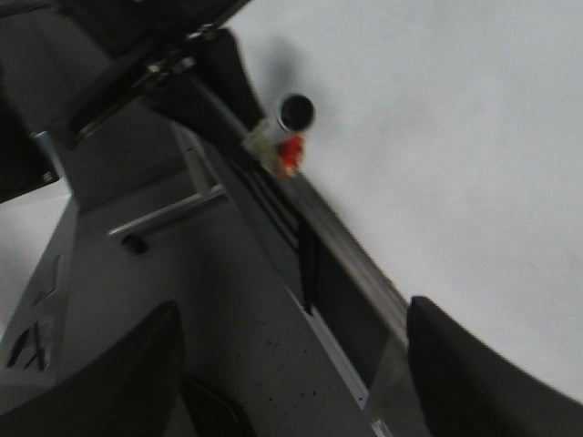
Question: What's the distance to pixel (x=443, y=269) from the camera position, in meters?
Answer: 0.241 meters

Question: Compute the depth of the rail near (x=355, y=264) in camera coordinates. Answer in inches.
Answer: 10.9 inches

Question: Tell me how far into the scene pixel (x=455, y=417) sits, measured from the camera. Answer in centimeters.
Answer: 8.0 centimeters

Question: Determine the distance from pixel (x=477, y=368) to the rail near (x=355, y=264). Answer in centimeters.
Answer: 20.0 centimeters

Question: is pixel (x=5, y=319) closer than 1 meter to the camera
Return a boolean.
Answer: true

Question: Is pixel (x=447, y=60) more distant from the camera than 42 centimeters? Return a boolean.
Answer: false

